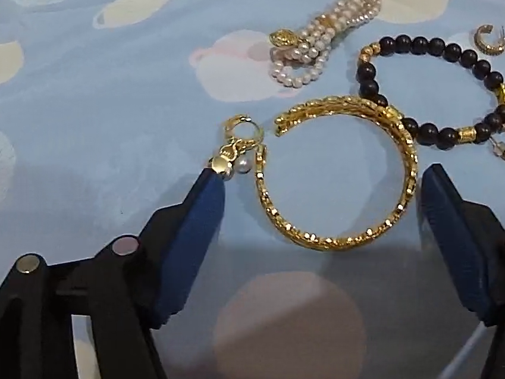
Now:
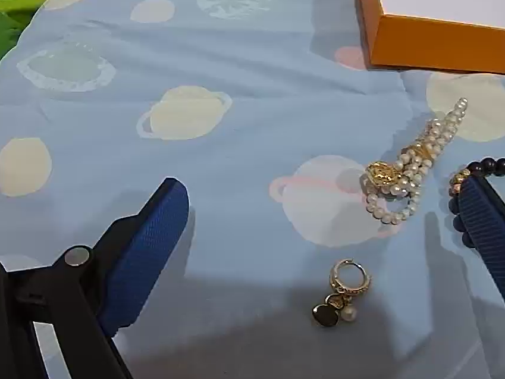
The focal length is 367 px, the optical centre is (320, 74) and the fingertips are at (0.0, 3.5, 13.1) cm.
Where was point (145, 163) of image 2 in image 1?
[93, 47]
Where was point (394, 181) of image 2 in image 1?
[293, 45]
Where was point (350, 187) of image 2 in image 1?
[259, 56]
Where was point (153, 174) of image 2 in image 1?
[99, 55]
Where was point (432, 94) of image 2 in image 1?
out of view
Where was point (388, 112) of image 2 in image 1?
out of view
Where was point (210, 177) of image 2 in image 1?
[139, 51]
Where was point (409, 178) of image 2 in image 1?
[310, 44]
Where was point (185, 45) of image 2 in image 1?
out of view
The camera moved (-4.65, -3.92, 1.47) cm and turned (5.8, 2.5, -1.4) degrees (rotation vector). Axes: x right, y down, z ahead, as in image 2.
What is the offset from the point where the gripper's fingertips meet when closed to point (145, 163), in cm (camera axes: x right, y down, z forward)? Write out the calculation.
Match in image 1: (93, 47)
Lens distortion: too large to triangulate
Depth by eye ≈ 14.1 cm
Right of the camera ≈ -7.5 cm
Down from the camera ≈ 3.8 cm
From the fingertips = (right, down, depth) − fingertips = (-7.5, 3.8, 14.1) − (0.0, 3.5, 13.1) = (-7.5, 0.3, 1.0) cm
Between the fingers? no
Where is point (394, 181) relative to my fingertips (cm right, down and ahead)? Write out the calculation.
Match in image 1: (293, 45)
Lens distortion: small
Corrected for the turn = (293, 45) rotated by (-5.8, -2.5, 1.4) degrees = (277, 81)
Disparity in x = 277 − 394 = -117 px
Pixels from centre = 277 − 320 = -43 px
Depth = (focal length × move right − pixels from centre × move ahead) ÷ disparity = (367 × (-4.65) − (-43) × 1.47) ÷ (-117) = (-1706.55 − (-63.21)) ÷ (-117) = -1643.34 ÷ (-117) = 14.0 cm
Right of the camera ≈ 3.0 cm
Down from the camera ≈ 4.3 cm
From the fingertips = (right, down, depth) − fingertips = (3.0, 4.3, 14.0) − (0.0, 3.5, 13.1) = (3.0, 0.8, 0.9) cm
Between the fingers? maybe
